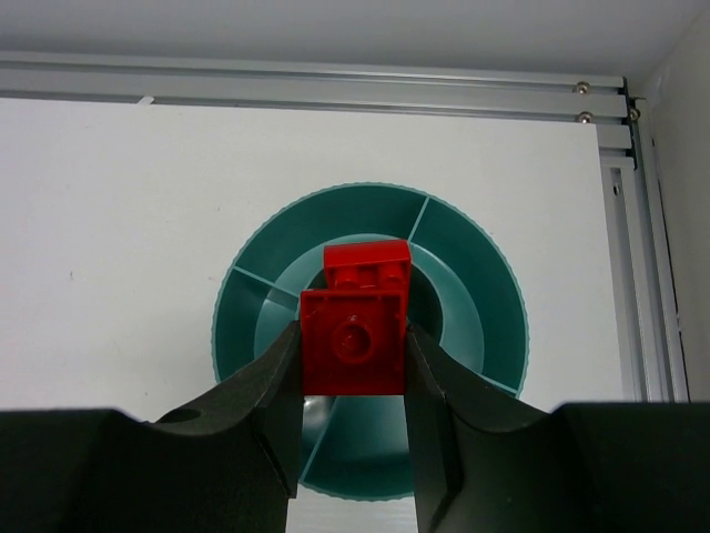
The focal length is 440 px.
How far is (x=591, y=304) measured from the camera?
0.300 metres

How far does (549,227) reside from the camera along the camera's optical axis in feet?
1.035

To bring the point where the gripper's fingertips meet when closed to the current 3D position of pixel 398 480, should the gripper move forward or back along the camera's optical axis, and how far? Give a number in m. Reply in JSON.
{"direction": "forward", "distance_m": 0.047}

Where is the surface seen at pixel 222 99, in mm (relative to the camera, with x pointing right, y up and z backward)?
(-117, 143, -361)

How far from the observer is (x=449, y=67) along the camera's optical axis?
0.387 m

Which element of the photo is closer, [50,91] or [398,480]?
[398,480]

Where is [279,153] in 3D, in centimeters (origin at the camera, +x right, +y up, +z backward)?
(-6.4, 9.0, -33.2)

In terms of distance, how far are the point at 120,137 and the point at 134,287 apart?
0.123m

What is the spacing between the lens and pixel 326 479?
196 millimetres

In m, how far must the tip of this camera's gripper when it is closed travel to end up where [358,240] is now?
0.119

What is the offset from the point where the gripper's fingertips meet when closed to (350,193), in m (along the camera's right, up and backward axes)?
(-0.004, 0.061, -0.074)

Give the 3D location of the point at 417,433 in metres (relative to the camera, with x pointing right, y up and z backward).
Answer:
(0.014, -0.041, -0.111)

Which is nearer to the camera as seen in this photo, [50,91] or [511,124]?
[511,124]

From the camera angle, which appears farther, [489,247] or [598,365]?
[598,365]

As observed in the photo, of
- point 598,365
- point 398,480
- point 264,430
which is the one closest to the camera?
point 264,430

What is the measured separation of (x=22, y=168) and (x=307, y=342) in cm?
32.8

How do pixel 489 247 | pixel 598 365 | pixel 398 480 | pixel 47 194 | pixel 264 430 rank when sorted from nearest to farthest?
pixel 264 430
pixel 398 480
pixel 489 247
pixel 598 365
pixel 47 194

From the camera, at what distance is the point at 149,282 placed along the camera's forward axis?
30.5 cm

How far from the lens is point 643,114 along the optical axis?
0.388 metres

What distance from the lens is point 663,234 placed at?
1.122 ft

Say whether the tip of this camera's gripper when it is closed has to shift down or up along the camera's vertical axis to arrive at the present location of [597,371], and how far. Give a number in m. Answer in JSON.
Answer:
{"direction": "down", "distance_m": 0.045}

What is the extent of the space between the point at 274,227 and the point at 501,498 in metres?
0.183

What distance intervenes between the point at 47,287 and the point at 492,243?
302mm

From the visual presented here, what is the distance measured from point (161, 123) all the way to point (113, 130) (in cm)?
3.7

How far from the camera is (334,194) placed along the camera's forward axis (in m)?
0.222

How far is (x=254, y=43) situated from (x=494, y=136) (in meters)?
0.217

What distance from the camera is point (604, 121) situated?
1.186ft
